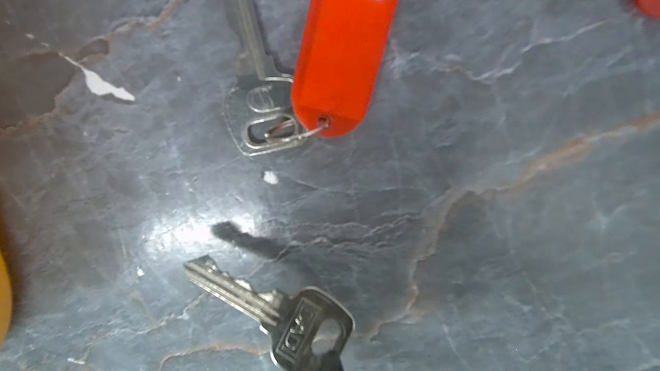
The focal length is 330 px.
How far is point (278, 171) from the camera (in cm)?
10.5
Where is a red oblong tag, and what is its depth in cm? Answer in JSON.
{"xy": [353, 2], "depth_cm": 8.8}
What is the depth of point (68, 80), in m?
0.101
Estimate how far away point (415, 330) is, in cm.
11.8
